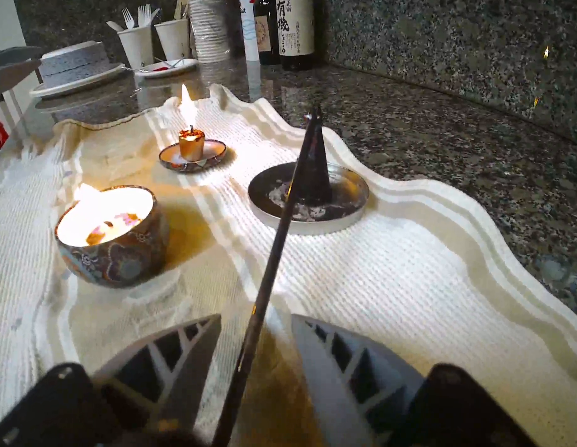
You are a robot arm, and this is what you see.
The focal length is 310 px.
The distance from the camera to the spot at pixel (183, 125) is 35 cm.
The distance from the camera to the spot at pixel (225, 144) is 30 cm.
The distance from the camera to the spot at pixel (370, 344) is 9 cm.
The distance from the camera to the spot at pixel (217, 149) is 28 cm.
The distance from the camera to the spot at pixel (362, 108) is 39 cm.
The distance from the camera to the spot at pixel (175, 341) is 9 cm.
